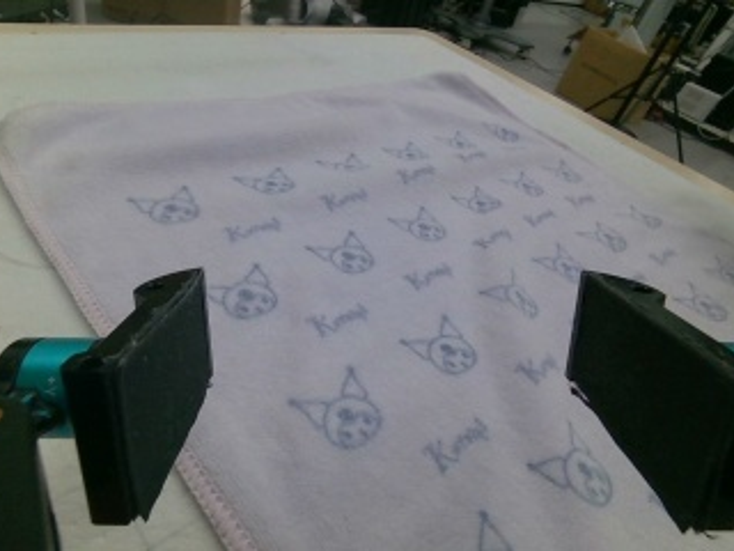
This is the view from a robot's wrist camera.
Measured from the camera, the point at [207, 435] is 14.5cm away.
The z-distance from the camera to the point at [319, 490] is 14.2cm.
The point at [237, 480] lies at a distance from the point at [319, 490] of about 2.4cm.
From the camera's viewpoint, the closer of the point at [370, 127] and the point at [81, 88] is the point at [81, 88].
